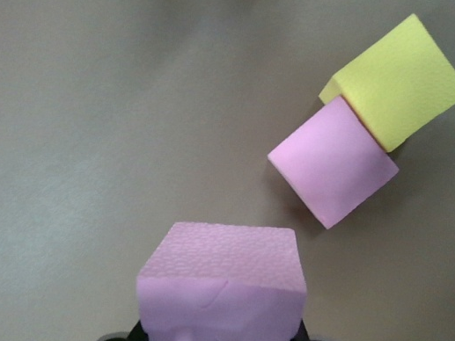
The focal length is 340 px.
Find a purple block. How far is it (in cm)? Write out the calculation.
Position in the image: (332, 162)
Opposite edges: (302, 125), (364, 200)
Size in the image = √((364 − 302)² + (200 − 125)²) = 97 px
Physical size ≈ 6.3 cm
Depth = focal length × physical size / size in the image = 340 × 6.3 / 97 = 22.1 cm
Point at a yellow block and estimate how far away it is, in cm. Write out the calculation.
Position in the image: (402, 83)
Opposite edges: (358, 115), (441, 53)
Size in the image = √((441 − 358)² + (115 − 53)²) = 104 px
Physical size ≈ 6.3 cm
Depth = focal length × physical size / size in the image = 340 × 6.3 / 104 = 20.6 cm
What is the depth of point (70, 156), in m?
0.276
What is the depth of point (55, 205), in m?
0.284
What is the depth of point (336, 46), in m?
0.263
